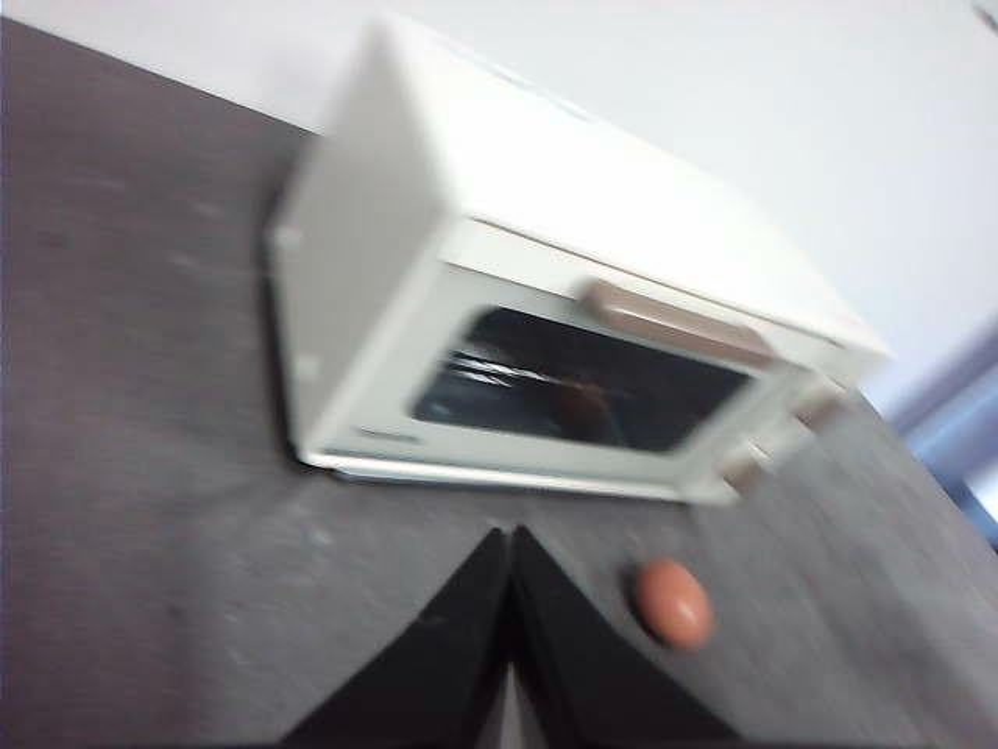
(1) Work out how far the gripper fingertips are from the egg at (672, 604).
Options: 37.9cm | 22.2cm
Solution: 37.9cm
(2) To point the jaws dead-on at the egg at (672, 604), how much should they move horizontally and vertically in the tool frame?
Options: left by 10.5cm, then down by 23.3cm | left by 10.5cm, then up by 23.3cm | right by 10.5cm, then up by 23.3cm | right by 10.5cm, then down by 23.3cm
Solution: right by 10.5cm, then down by 23.3cm
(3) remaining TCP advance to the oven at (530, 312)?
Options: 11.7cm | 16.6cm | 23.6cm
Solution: 23.6cm
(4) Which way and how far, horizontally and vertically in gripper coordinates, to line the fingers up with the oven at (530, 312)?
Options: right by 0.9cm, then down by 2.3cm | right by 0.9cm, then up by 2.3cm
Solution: right by 0.9cm, then down by 2.3cm
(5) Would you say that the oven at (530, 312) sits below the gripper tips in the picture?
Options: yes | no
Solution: no
